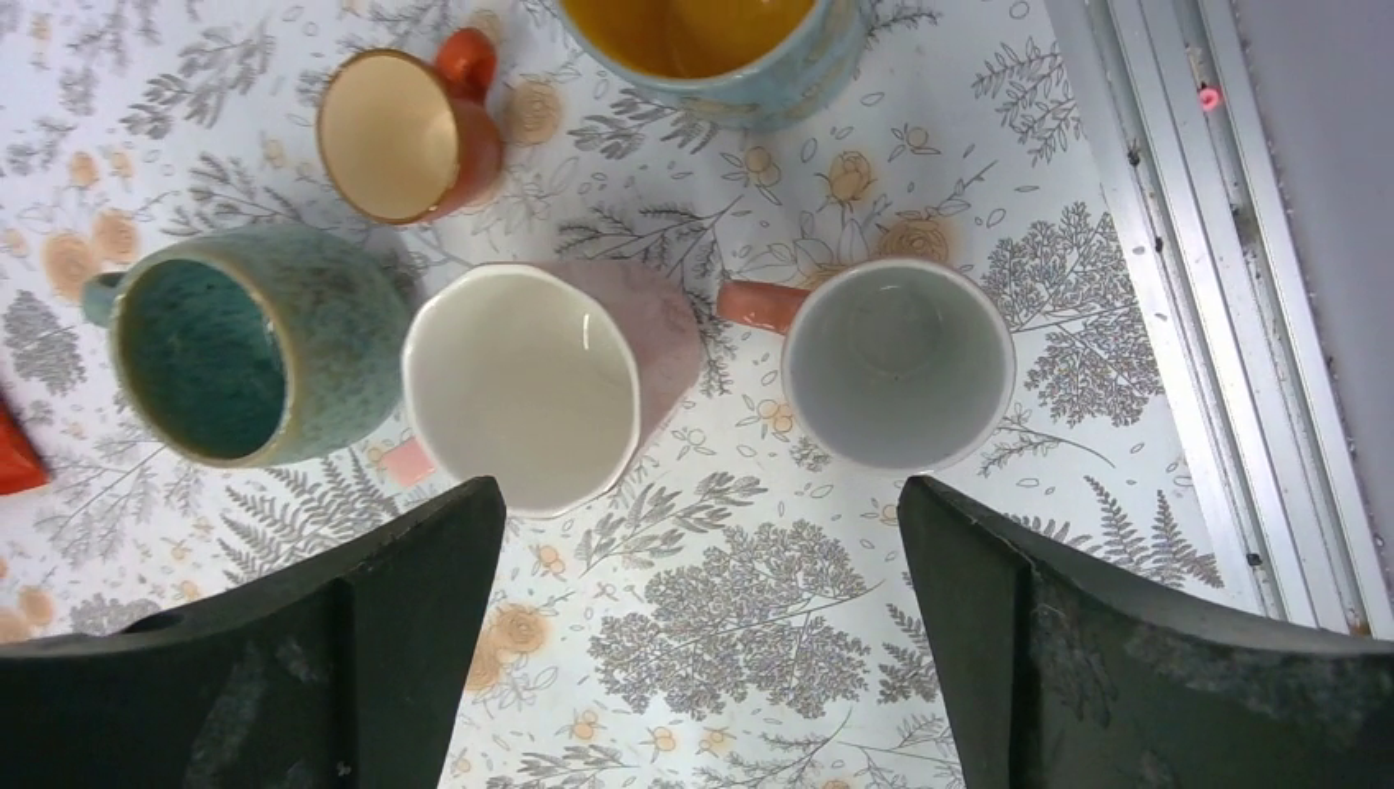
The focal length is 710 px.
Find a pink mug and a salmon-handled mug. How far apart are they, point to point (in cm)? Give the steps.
Pink mug: pixel (523, 387), depth ≈ 26.7 cm
Salmon-handled mug: pixel (896, 365), depth ≈ 29.3 cm
Offset across the image ≈ 14.7 cm
Depth offset = 29.3 - 26.7 = 2.6 cm
Distance = √(offset across the image² + depth offset²) = √(14.7² + 2.6²) = 14.9 cm
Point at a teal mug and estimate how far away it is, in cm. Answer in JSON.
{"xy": [230, 364], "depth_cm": 34.0}
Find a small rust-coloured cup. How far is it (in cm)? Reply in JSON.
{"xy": [396, 135], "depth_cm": 28.7}
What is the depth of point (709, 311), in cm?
31.7
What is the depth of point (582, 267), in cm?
23.2
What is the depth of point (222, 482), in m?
0.41
